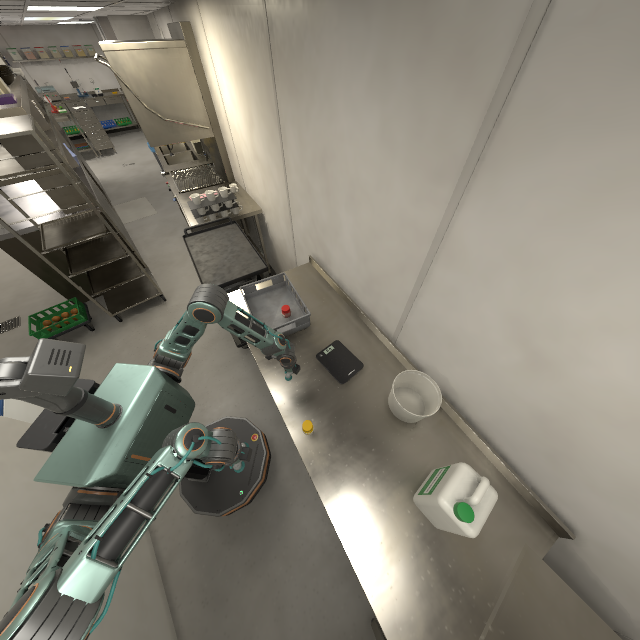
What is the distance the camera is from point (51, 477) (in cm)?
56.7

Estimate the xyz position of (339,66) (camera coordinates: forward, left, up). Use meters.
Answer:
(0.802, -0.069, 0.892)

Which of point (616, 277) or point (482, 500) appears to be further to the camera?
point (482, 500)

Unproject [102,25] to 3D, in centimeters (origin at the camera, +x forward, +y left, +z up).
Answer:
(338.5, 323.3, 437.7)

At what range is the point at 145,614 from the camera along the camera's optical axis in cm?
114.2

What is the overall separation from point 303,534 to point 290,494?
226 mm

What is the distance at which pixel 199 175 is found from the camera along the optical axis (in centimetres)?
287.9

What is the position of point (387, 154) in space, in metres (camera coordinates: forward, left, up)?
(0.782, -0.232, 0.568)

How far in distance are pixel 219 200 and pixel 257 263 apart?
2.868ft

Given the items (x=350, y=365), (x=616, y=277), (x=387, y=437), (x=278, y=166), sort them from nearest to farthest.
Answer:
(x=616, y=277) < (x=387, y=437) < (x=350, y=365) < (x=278, y=166)

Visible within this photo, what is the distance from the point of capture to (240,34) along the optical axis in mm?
1286

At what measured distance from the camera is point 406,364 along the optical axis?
1179 millimetres

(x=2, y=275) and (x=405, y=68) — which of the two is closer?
(x=405, y=68)

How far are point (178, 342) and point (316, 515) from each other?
1.504 meters

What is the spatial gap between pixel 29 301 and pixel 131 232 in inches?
62.33

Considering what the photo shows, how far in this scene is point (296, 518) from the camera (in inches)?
59.30

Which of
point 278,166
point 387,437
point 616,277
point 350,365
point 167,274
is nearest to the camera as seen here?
point 616,277

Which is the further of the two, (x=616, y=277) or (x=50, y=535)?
(x=50, y=535)

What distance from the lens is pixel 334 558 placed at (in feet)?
4.560

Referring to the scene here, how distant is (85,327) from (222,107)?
8.804ft

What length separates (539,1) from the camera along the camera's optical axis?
1.280 feet

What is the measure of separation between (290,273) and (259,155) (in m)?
0.997

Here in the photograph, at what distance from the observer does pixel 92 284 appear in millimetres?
2346
